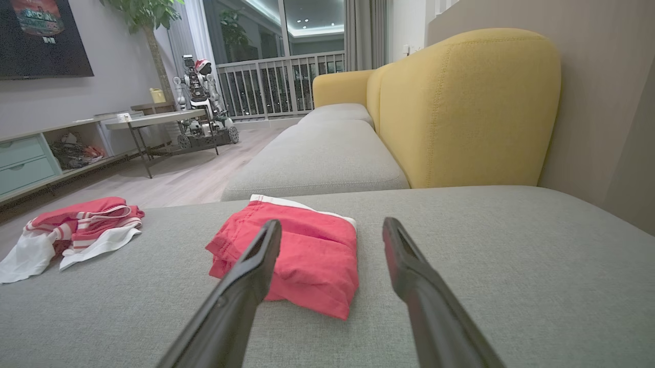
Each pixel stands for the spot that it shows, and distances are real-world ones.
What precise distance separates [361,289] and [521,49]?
1.897 feet

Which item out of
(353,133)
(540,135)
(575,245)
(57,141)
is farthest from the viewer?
(57,141)

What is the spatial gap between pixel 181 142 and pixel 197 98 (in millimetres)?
510

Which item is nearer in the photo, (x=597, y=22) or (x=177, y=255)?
(x=177, y=255)

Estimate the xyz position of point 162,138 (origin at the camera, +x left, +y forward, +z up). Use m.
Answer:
(2.003, 3.087, 0.549)

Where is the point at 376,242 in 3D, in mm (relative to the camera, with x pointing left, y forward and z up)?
(-66, 345, -79)

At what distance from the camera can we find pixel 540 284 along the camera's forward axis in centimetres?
26.1

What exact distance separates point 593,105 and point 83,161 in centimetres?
300.4

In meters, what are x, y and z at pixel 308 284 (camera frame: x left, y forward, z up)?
(0.017, 0.231, -0.091)

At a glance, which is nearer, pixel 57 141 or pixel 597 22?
pixel 597 22

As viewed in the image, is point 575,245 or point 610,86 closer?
point 575,245

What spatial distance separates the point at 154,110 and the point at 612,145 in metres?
3.281

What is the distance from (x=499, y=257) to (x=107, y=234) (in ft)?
1.829

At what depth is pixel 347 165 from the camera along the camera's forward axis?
74.7 centimetres

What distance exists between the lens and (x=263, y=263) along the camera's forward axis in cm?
8.6

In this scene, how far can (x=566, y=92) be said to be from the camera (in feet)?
1.713

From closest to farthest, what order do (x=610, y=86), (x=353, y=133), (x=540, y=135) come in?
(x=610, y=86) < (x=540, y=135) < (x=353, y=133)

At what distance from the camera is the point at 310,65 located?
11.579ft

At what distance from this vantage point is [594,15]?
0.444 meters

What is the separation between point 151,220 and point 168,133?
3.191 metres

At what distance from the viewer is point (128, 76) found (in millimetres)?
2742

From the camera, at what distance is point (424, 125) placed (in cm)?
61.4

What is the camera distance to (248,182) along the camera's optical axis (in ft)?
2.430
